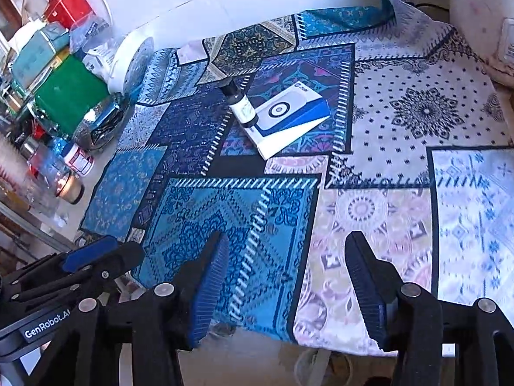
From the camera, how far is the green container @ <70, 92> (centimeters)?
Approximately 53 cm.
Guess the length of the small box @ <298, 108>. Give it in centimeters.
My estimate is 11 cm.
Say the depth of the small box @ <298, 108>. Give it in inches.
Its depth is about 14 in.
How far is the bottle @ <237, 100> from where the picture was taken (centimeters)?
Somewhere near 33 cm.
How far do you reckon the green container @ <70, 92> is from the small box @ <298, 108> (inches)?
It's about 25 in.
